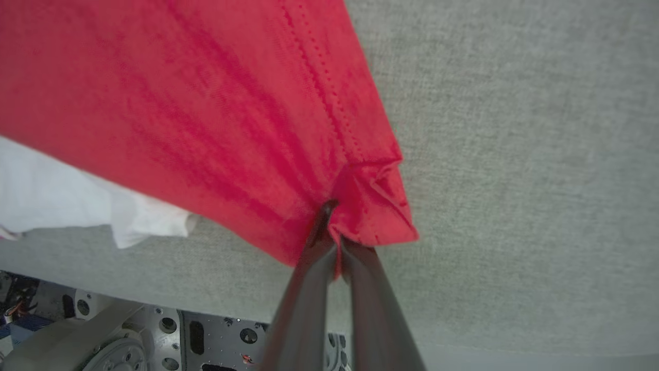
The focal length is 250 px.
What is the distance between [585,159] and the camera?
0.086 metres

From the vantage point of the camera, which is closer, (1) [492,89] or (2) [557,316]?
(1) [492,89]

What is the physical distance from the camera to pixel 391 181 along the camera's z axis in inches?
3.49

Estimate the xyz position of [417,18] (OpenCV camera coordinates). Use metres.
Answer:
(0.027, -0.050, 0.075)

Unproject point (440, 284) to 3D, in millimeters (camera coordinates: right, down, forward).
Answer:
(48, 42, 107)

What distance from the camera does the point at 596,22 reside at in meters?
0.073

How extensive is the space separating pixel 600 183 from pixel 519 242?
3.5cm

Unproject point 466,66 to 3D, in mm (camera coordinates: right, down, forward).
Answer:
(43, -37, 78)

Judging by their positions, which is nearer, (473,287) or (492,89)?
(492,89)

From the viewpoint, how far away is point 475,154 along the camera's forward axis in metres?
0.087

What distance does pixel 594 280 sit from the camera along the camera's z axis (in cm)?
9.9

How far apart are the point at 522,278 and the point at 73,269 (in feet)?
0.716

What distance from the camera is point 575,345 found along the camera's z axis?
0.363ft

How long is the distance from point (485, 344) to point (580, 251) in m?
0.059

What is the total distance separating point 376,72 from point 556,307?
0.411 ft

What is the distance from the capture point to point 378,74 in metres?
0.080

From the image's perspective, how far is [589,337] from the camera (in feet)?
0.356

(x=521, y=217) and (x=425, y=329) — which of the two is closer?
(x=521, y=217)

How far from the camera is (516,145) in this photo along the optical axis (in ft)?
0.278

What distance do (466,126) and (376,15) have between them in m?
0.046

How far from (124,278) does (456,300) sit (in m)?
0.161
